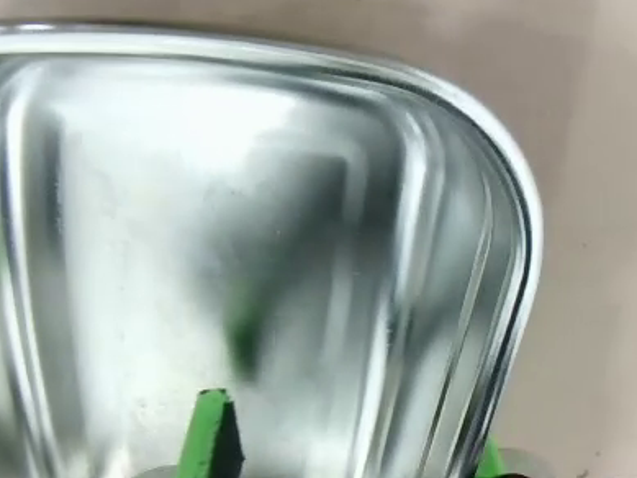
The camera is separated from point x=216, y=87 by 5.2 inches.
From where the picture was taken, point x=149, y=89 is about 5.2 inches away.
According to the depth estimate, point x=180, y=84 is 5.2 inches from the camera.
